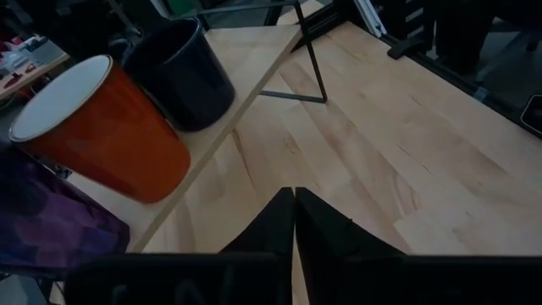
(1) Pick the farther one: the spot at pixel (511, 87) or the spot at pixel (436, 213).
Solution: spot at pixel (511, 87)
(2) Estimate the distance between the camera and the spot at pixel (310, 141). (in inches) Roughly is fine. Leave out the unit.
Solution: 17
(3) I'm trying to figure out how much farther back the spot at pixel (380, 228) is than the spot at pixel (28, 231). Any idea? (in inches) Roughly is fine. Leave out the unit.
Solution: 5
(4) How far into the scene is the spot at pixel (63, 209), counting from the camera? (in inches) Roughly is fine. Leave out the unit.
Solution: 8
(5) Work out how far the spot at pixel (69, 137) is from the camera's viewpoint. (in inches) Roughly is fine. Leave out the unit.
Solution: 7
